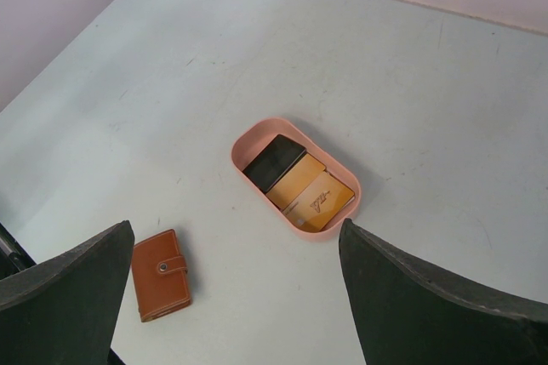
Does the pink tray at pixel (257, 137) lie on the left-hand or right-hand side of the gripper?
Easy: right.
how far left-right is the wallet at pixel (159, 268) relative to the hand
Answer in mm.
Probably 102 mm to the left.
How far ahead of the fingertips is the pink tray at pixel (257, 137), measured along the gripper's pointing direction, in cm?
The pink tray at pixel (257, 137): 31.8 cm.
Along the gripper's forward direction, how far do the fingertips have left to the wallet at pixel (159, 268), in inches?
5.5 in forward.
